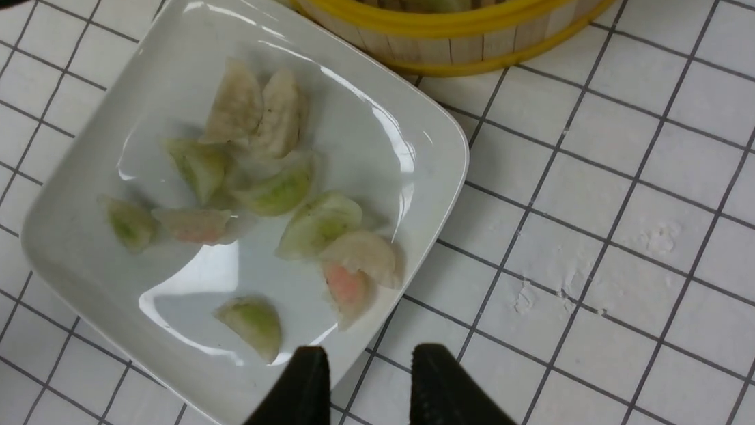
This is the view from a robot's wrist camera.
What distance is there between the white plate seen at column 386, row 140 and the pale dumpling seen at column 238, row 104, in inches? approximately 3.9 inches
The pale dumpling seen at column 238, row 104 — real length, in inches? approximately 2.1 inches
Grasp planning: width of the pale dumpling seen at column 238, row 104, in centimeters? approximately 3.3 centimeters
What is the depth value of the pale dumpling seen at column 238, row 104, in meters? approximately 0.400 meters
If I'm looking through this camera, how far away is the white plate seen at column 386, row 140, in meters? approximately 0.393 meters
